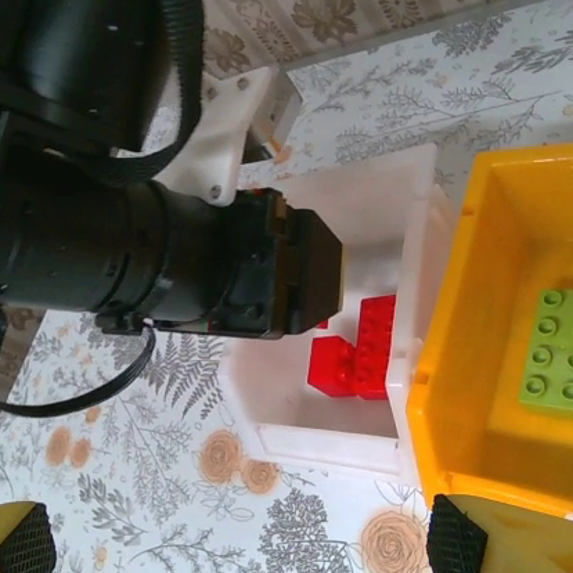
### Which side of the fingers is the white table cover at (202, 540) on, and how far over, in cm?
left by 2.2 cm

### How far are the pincers' tips from the orange-yellow plastic bin at (449, 374), in cm?
19.0 cm

### Operator here: in the gripper camera, should I jog up or down to aim at the white table cover at (202, 540)?
down

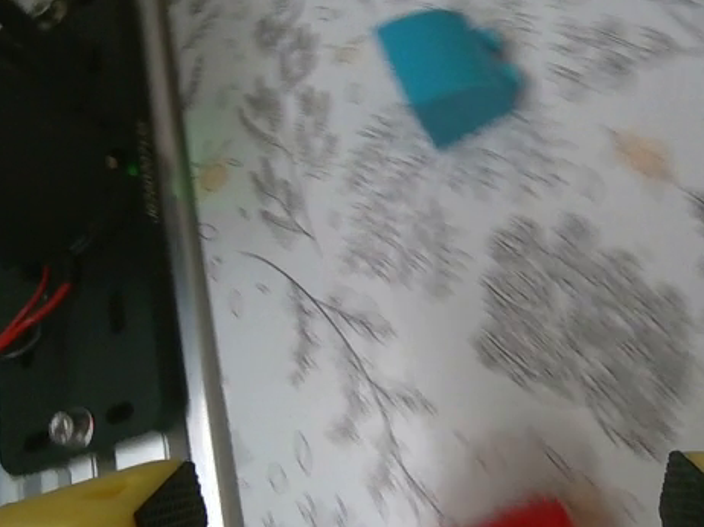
### Which side of the fingers is the blue lego on, and how far over, in cm?
right by 0.7 cm

### Operator here: in the gripper camera, should I jog up or down to aim at the blue lego?
up

